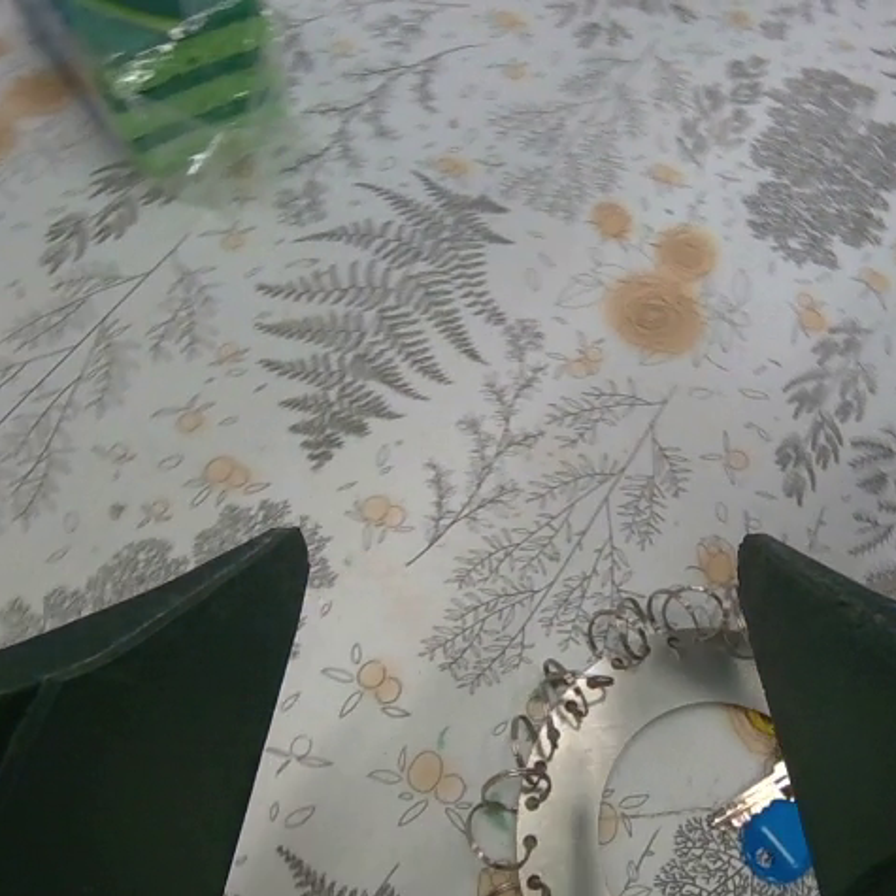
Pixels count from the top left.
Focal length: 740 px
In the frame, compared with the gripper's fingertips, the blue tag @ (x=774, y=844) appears lower.
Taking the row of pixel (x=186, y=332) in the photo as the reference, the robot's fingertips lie below it.
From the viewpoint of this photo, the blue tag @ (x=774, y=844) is 25 centimeters away.
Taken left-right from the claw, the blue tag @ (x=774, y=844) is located 9 centimeters right.
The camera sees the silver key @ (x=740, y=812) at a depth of 25 centimeters.
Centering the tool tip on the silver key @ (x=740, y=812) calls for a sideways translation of 7 centimeters right.
